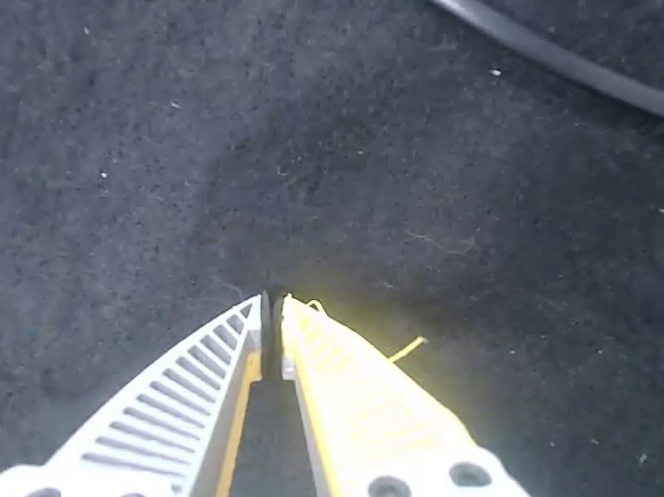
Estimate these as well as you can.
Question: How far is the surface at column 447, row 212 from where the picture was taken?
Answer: ~11.4 centimeters

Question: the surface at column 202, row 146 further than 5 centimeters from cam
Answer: yes

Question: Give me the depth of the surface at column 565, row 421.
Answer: ~12.1 centimeters

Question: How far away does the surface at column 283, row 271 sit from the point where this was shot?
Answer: ~11.7 centimeters

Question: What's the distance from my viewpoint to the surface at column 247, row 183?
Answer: ~11.4 centimeters

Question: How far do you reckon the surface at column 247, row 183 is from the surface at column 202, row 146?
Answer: ~1.3 centimeters

